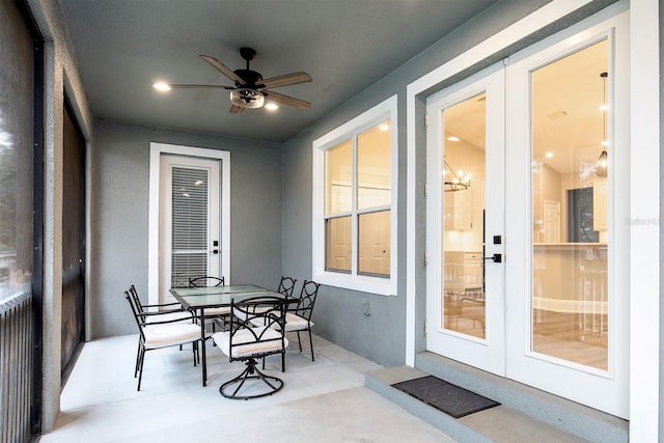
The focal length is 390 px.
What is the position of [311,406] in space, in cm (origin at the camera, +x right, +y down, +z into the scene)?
(-15, 134, 280)

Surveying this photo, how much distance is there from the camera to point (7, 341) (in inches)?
75.2

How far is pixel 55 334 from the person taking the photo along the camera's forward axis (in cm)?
253

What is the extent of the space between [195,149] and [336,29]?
332 cm

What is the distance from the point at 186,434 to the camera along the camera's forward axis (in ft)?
7.84

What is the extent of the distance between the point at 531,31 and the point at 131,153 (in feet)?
15.8

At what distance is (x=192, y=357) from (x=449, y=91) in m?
3.53

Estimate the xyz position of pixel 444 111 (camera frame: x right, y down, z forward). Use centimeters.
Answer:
(95, -93, 327)

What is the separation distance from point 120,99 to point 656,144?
4747mm

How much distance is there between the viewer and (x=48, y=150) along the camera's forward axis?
8.00ft

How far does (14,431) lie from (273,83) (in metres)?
2.71

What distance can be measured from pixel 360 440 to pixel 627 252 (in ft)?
5.97

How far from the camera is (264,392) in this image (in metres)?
3.03

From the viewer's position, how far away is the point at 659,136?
5.94 ft

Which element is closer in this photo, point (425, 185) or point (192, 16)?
point (192, 16)

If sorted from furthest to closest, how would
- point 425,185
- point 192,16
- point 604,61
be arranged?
point 425,185, point 192,16, point 604,61

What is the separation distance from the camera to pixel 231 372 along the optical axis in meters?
3.49

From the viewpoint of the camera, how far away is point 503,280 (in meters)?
2.68

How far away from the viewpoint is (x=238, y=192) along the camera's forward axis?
5.88 metres

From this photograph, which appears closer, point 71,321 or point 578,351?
point 578,351

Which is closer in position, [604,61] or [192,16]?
[604,61]

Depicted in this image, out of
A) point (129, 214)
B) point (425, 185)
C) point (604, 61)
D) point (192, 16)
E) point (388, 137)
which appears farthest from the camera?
point (129, 214)

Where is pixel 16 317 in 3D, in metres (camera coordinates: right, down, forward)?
(-1.66, 0.51, 2.02)
